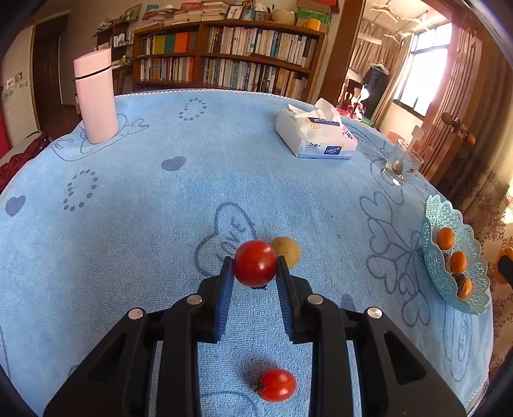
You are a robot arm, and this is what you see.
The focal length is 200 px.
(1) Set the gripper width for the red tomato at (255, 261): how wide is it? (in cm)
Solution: 2.6 cm
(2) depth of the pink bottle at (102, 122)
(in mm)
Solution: 227 mm
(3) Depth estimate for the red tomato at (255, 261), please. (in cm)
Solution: 10.9 cm
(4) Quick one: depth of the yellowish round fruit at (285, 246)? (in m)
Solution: 0.159 m
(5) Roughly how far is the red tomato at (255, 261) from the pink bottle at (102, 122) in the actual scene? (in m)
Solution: 0.326 m
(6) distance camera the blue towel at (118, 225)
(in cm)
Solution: 15.7 cm
